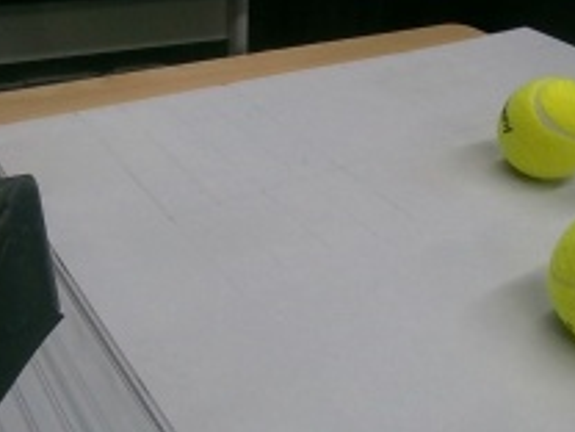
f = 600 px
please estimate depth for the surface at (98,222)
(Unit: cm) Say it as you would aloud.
thirty-three centimetres
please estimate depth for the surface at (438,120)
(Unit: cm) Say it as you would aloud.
forty-seven centimetres
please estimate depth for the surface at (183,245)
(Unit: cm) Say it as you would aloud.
thirty-two centimetres
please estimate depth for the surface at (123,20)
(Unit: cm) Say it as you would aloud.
one hundred seventy centimetres
